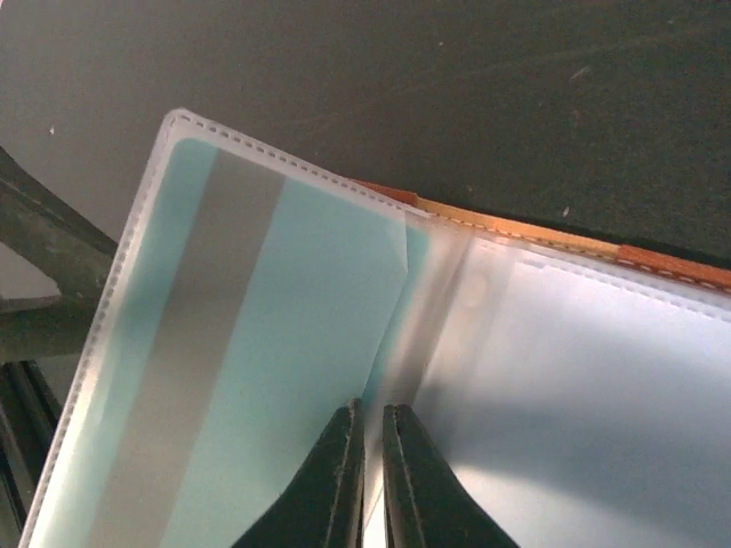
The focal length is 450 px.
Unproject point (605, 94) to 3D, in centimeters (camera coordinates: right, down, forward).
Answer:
(4.8, -3.5, 8.7)

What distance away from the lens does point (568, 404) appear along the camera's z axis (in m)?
0.076

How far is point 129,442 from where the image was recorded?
0.078 m

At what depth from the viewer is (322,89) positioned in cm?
13.5

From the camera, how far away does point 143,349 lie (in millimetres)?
76

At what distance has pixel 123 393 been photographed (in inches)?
3.00

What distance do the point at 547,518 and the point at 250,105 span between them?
14.7 cm

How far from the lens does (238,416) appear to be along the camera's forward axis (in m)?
0.085

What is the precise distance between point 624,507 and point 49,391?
0.249m

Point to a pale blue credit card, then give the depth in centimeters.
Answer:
[286, 344], 8.7 centimeters

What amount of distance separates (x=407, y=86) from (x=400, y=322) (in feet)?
0.206

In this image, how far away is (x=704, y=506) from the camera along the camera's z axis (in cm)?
6.8

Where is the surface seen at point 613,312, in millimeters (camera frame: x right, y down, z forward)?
(42, 6, 74)

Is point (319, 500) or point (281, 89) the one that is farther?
point (281, 89)

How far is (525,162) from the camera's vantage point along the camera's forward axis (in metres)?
0.094

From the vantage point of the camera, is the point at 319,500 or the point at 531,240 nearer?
the point at 319,500

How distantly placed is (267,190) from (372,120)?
52mm

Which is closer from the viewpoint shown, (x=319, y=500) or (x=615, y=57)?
(x=319, y=500)
